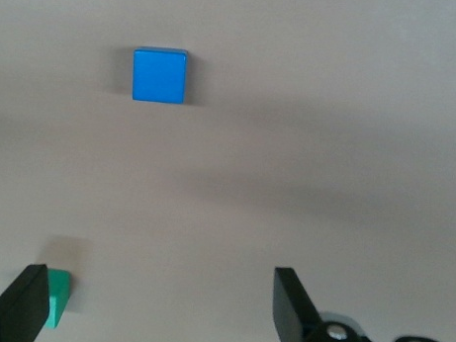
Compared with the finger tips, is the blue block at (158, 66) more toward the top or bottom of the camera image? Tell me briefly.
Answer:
The blue block at (158, 66) is nearer the top of the camera image than the finger tips.
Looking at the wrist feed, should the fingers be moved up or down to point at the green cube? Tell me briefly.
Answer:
Should be down.
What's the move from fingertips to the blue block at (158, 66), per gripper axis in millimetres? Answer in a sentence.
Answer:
Go 18 millimetres left, 103 millimetres up and 219 millimetres forward.
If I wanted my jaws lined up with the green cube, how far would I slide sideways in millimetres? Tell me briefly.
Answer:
154 millimetres left or so.
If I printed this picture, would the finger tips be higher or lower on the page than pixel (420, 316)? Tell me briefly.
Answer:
The finger tips are higher in the picture.
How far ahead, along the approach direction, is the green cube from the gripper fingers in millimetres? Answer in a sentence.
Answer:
That'd be 312 millimetres.
